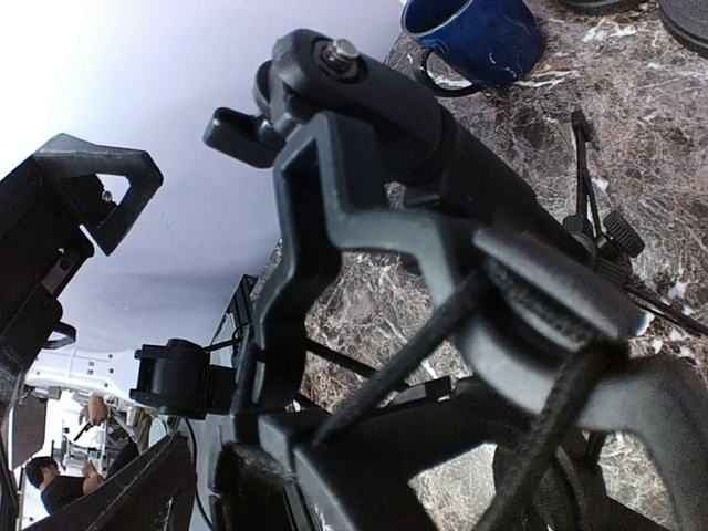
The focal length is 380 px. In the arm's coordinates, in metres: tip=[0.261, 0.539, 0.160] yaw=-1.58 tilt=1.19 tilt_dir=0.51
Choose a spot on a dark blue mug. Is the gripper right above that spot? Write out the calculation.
Dark blue mug: at (488, 39)
Spot straight below the gripper: (550, 438)
Gap right in the picture ≈ 0.055 m (measured parallel to the ground, though from here the point appears left of the landing spot)
Gap up in the picture ≈ 0.249 m
Picture right, in the arm's axes = (cos(yaw), sin(yaw)) = (cos(-1.58), sin(-1.58)) = (-0.009, -1.000)
Picture up, in the arm's axes = (-sin(yaw), cos(yaw)) = (1.000, -0.009)
Move = gap right · picture right + gap up · picture up = 0.055 · (-0.009, -1.000) + 0.249 · (1.000, -0.009) = (0.249, -0.057) m
New position = tip + move = (0.261, 0.539) + (0.249, -0.057) = (0.510, 0.482) m
Distance to move = √(0.249² + (-0.057)²) = 0.255 m
Lined up (within 0.02 m)? 0.255 ≥ 0.02, so no
